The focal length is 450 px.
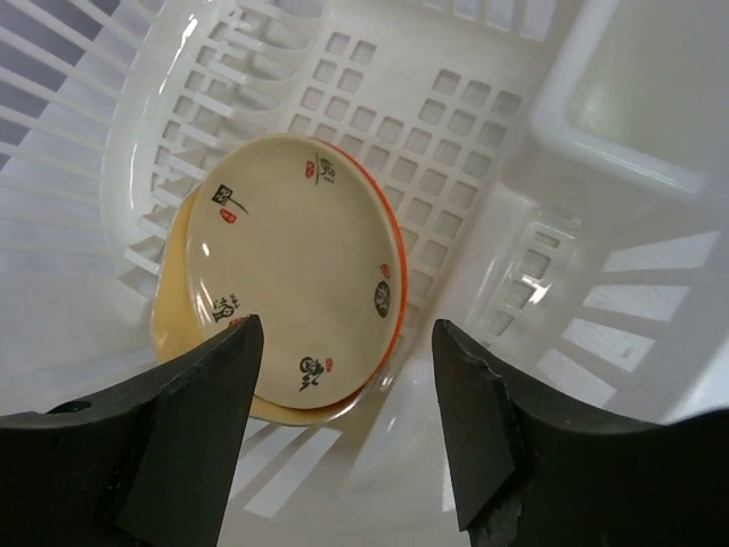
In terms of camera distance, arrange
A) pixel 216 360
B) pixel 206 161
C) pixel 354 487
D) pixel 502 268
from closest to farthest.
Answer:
1. pixel 216 360
2. pixel 354 487
3. pixel 502 268
4. pixel 206 161

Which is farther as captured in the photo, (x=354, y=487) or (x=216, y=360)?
(x=354, y=487)

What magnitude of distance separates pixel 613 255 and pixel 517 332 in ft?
0.240

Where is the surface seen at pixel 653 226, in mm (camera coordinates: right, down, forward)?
(132, -25, 203)

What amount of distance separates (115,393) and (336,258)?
16.0 cm

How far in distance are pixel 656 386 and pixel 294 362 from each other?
171mm

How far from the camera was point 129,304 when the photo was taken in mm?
360

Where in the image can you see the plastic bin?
[592,261]

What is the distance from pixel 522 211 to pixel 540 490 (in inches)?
8.84

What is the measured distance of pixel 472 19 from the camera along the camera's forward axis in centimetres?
29.7

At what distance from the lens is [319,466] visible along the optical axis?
0.832ft

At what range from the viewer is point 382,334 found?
222mm

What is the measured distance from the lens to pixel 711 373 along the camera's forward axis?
124mm

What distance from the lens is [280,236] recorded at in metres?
0.253

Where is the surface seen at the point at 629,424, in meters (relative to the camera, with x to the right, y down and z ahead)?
(0.039, 0.021, 0.065)

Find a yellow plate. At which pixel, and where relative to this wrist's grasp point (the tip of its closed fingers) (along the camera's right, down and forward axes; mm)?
[172,319], offset (-106, 6, 111)

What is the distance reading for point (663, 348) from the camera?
15.4 centimetres

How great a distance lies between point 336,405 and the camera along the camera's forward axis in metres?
0.242

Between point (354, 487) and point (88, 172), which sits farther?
point (88, 172)
